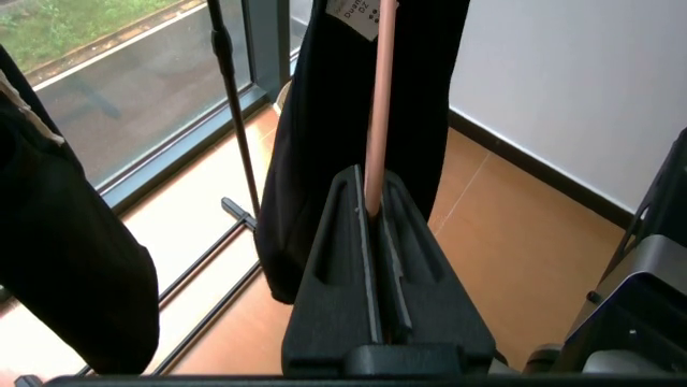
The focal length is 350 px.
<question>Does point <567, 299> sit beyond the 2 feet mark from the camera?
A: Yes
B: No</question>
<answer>A</answer>
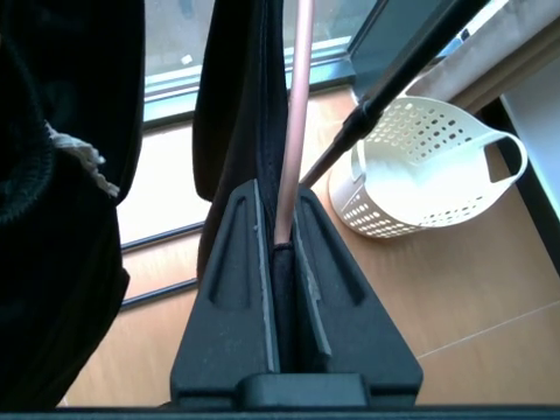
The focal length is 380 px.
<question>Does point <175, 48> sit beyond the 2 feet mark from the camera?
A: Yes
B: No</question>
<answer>A</answer>
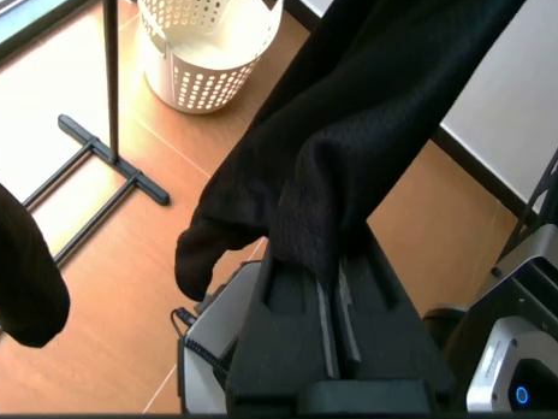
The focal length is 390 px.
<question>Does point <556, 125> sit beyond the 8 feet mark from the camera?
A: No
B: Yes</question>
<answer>A</answer>
